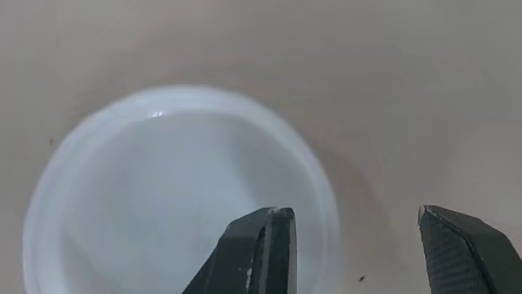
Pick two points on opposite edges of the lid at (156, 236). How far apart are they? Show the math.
Actual size ~ 6.8 cm
Opposite edges: (24, 273), (331, 188)
Apparent size = sqrt((331 - 24)**2 + (273 - 188)**2) = 319 px
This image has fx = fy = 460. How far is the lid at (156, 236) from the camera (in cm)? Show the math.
Depth = focal length * actual size / apparent size = 460 * 6.8 / 319 = 9.8 cm
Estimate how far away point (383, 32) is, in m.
0.106
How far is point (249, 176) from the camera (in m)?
0.099
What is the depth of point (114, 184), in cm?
9.8
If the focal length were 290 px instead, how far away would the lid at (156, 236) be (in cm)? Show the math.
Depth = focal length * actual size / apparent size = 290 * 6.8 / 319 = 6.2 cm
